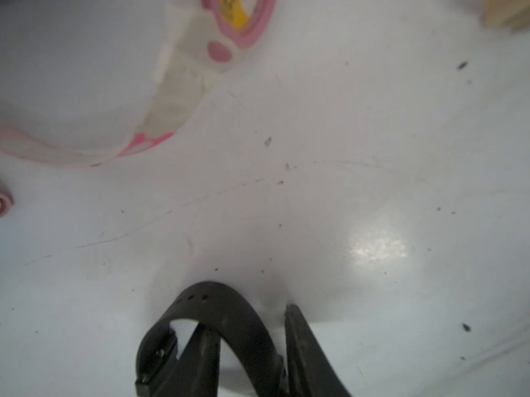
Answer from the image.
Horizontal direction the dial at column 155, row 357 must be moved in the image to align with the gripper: right.
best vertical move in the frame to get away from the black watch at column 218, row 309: down
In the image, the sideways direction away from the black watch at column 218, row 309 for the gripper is right.
